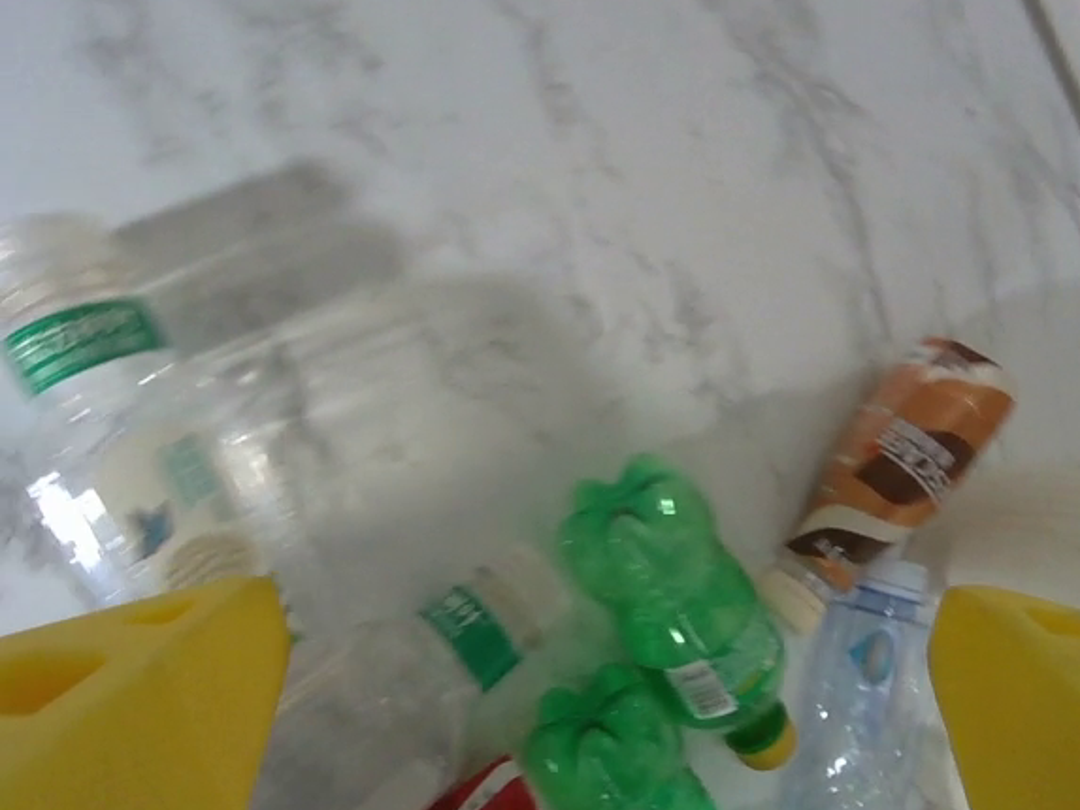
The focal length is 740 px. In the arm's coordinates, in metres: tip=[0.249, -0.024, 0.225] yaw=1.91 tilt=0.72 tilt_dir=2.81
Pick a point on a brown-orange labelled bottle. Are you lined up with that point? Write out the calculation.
Brown-orange labelled bottle: pixel (900, 469)
Going straight down, the gripper lands at: (347, 480)
Error right in the image ≈ 0.240 m
Error up in the image ≈ 0.000 m
Image right, in the arm's axes = (cos(yaw), sin(yaw)) = (cos(1.91), sin(1.91)) = (-0.333, 0.943)
Image up, in the arm's axes = (-sin(yaw), cos(yaw)) = (-0.943, -0.333)
Move = error right × image right + error up × image up = 0.240 × (-0.333, 0.943) + 0.000 × (-0.943, -0.333) = (-0.080, 0.226) m
New position = tip + move = (0.249, -0.024) + (-0.080, 0.226) = (0.169, 0.202) m
Length of the move = √((-0.080)² + 0.226²) = 0.240 m
Lined up (within 0.02 m)? 0.240 ≥ 0.02, so no
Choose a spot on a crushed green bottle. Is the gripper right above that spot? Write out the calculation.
Crushed green bottle: pixel (670, 601)
Going straight down, the gripper lands at: (347, 480)
Error right in the image ≈ 0.112 m
Error up in the image ≈ -0.047 m
Image right, in the arm's axes = (cos(yaw), sin(yaw)) = (cos(1.91), sin(1.91)) = (-0.333, 0.943)
Image up, in the arm's axes = (-sin(yaw), cos(yaw)) = (-0.943, -0.333)
Move = error right × image right + error up × image up = 0.112 × (-0.333, 0.943) + (-0.047) × (-0.943, -0.333) = (0.007, 0.121) m
New position = tip + move = (0.249, -0.024) + (0.007, 0.121) = (0.256, 0.097) m
Length of the move = √(0.007² + 0.121²) = 0.121 m
Lined up (within 0.02 m)? 0.121 ≥ 0.02, so no
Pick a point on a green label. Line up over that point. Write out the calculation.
Green label: pixel (85, 341)
Going straight down, the gripper lands at: (347, 480)
Error right in the image ≈ -0.081 m
Error up in the image ≈ 0.047 m
Image right, in the arm's axes = (cos(yaw), sin(yaw)) = (cos(1.91), sin(1.91)) = (-0.333, 0.943)
Image up, in the arm's axes = (-sin(yaw), cos(yaw)) = (-0.943, -0.333)
Move = error right × image right + error up × image up = -0.081 × (-0.333, 0.943) + 0.047 × (-0.943, -0.333) = (-0.017, -0.092) m
New position = tip + move = (0.249, -0.024) + (-0.017, -0.092) = (0.232, -0.116) m
Length of the move = √((-0.017)² + (-0.092)²) = 0.094 m
Lined up already (within 0.02 m)? 0.094 ≥ 0.02, so no
